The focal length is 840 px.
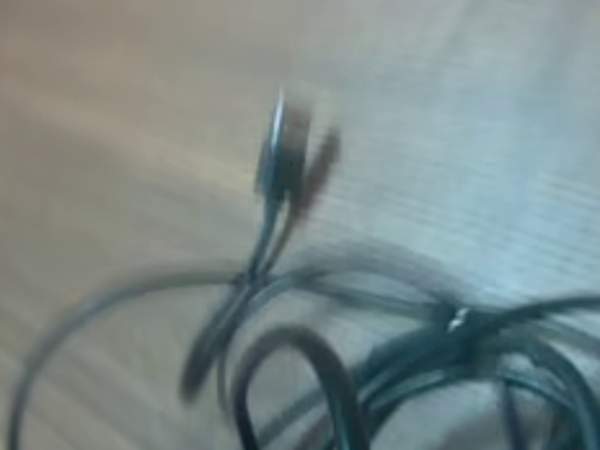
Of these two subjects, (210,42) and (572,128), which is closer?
(572,128)

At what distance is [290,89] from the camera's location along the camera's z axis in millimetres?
291

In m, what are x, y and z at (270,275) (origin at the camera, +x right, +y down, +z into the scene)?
(-0.009, 0.016, 0.260)

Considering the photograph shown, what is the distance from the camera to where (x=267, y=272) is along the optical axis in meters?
0.26

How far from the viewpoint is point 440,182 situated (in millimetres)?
231

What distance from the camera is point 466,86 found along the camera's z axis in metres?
0.24

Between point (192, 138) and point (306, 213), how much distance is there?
7.5cm

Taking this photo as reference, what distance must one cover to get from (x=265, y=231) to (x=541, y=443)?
0.12 metres

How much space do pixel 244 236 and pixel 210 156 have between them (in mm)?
44

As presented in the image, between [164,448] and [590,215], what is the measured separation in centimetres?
14.6

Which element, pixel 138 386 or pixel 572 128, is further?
pixel 138 386

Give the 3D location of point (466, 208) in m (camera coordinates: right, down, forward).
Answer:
(0.045, -0.004, 0.221)

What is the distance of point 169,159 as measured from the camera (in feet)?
1.05

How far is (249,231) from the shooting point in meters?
0.28

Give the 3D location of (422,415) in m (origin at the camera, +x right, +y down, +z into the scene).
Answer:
(0.031, 0.047, 0.203)

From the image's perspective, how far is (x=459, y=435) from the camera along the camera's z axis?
195mm

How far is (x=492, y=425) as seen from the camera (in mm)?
190

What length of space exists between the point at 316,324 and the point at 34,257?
164 millimetres

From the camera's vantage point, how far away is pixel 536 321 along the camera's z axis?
19.3 cm

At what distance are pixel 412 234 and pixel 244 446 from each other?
0.08 m

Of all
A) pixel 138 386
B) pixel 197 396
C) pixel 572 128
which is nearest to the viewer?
pixel 572 128

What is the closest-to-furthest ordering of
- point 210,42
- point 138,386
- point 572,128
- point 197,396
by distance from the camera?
point 572,128 → point 197,396 → point 138,386 → point 210,42

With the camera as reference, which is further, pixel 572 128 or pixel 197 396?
pixel 197 396
